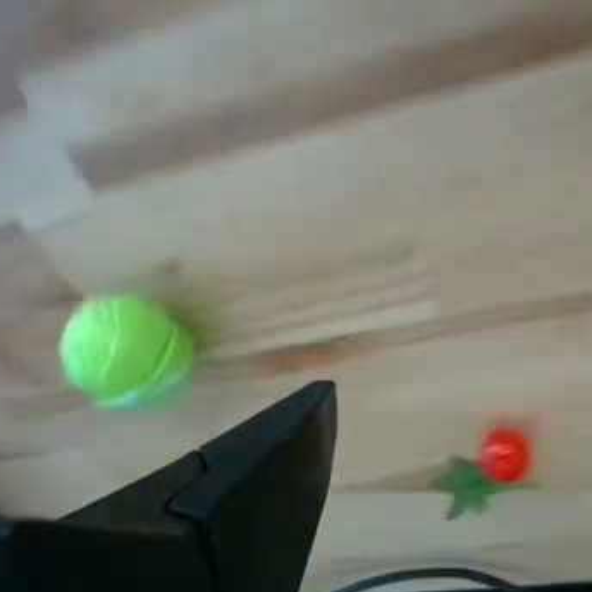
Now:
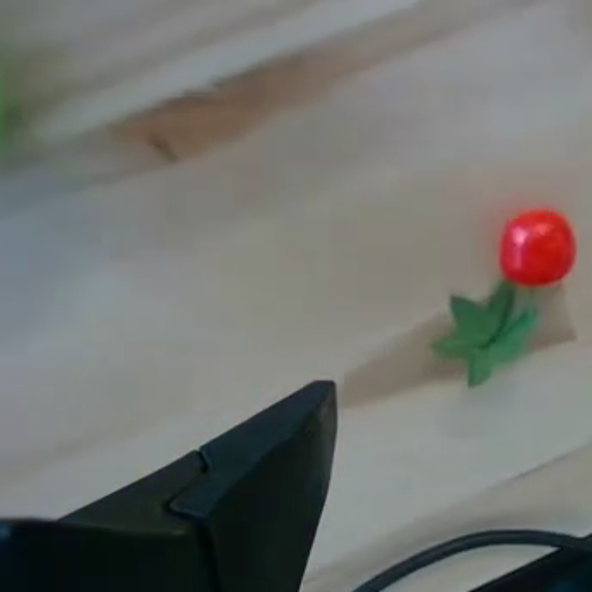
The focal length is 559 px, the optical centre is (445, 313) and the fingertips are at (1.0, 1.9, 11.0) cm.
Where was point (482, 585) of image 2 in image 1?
[447, 591]
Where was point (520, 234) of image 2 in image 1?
[489, 450]
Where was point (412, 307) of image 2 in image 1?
[421, 456]
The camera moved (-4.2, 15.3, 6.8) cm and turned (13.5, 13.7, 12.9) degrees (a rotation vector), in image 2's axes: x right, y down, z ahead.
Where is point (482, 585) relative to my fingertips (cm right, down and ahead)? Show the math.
Match in image 1: (447, 591)
Lens distortion: small
Corrected for the turn = (447, 591) rotated by (-13.5, -13.7, -12.9) degrees = (392, 794)
Parallax in y = 794 - 585 = 209 px
Pixels from centre = 794 - 313 = 481 px
Depth = (focal length * move down - pixels from centre * move ahead) / parallax = (559 * 15.3 - 481 * 6.8) / 209 = (8552.7 - 3270.8) / 209 = 5281.9 / 209 = 25.3 cm
Right of the camera = (x - centre x) * depth / focal length = (482 - 445) * 25.3 / 559 = 1.7 cm
Down from the camera = (y - centre y) * depth / focal length = (585 - 313) * 25.3 / 559 = 12.3 cm
From the fingertips = (right, down, depth) - fingertips = (1.7, 12.3, 25.3) - (1.0, 1.9, 11.0) = (0.7, 10.4, 14.3) cm
Between the fingers? no
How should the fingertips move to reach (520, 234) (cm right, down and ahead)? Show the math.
Match in image 1: (489, 450)
Lens distortion: small
Corrected for the turn = (489, 450) rotated by (-13.5, -13.7, -12.9) degrees = (401, 602)
Parallax in y = 602 - 234 = 368 px
Pixels from centre = 602 - 313 = 289 px
Depth = (focal length * move down - pixels from centre * move ahead) / parallax = (559 * 15.3 - 289 * 6.8) / 368 = (8552.7 - 1965.2) / 368 = 6587.5 / 368 = 17.9 cm
Right of the camera = (x - centre x) * depth / focal length = (520 - 445) * 17.9 / 559 = 2.4 cm
Down from the camera = (y - centre y) * depth / focal length = (234 - 313) * 17.9 / 559 = -2.5 cm
From the fingertips = (right, down, depth) - fingertips = (2.4, -2.5, 17.9) - (1.0, 1.9, 11.0) = (1.4, -4.4, 6.9) cm
Between the fingers? no
